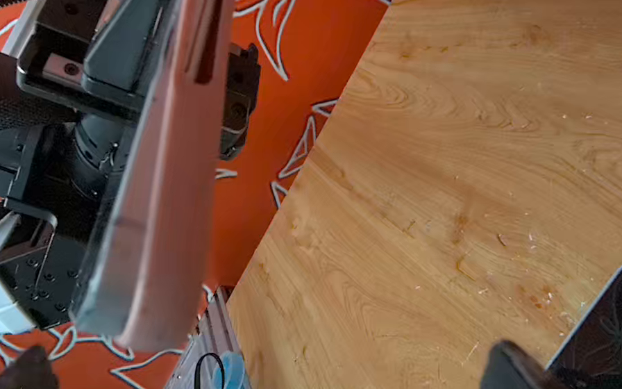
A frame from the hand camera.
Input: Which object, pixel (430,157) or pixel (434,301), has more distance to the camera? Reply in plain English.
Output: Pixel (430,157) is deeper.
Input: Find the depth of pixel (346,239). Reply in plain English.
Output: About 55.8 cm.
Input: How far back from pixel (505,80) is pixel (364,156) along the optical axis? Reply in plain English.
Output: Just about 14.6 cm.
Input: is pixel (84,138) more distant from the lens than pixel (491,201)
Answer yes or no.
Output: No.
